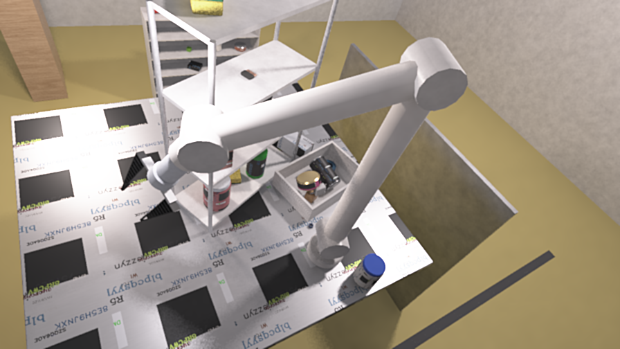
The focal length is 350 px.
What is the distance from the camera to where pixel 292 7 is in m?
0.784

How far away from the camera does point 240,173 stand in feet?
4.059

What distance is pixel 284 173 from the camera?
1282 millimetres

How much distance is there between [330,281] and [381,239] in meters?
0.262

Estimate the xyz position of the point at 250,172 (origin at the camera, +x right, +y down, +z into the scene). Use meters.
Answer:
(-0.212, -0.006, 1.246)

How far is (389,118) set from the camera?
715 millimetres

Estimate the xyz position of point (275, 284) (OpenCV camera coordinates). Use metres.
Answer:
(-0.105, 0.331, 1.042)

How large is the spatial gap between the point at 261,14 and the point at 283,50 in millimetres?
338

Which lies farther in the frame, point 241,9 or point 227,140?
point 241,9

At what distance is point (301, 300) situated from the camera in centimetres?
102.8

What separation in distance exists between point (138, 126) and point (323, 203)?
766 mm

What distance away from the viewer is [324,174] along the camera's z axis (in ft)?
4.201

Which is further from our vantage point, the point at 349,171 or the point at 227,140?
the point at 349,171

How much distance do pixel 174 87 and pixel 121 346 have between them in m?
0.649

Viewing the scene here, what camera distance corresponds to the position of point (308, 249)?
3.676 feet

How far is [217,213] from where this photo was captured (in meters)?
1.142

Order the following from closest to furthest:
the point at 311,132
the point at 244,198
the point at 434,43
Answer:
the point at 434,43, the point at 244,198, the point at 311,132
